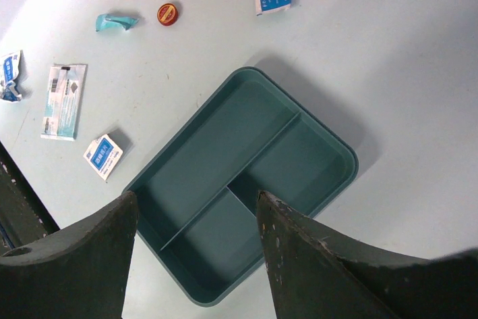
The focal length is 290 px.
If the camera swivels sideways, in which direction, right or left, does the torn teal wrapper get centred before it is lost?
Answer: Left
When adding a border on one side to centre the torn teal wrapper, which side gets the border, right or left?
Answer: Left
